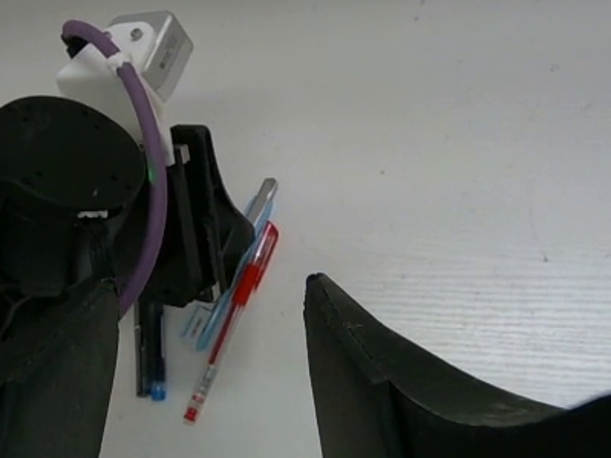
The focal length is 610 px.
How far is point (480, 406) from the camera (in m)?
0.069
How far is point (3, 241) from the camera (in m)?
0.214
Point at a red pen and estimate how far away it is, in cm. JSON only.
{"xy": [254, 270], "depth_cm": 42.9}
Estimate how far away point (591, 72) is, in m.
0.440
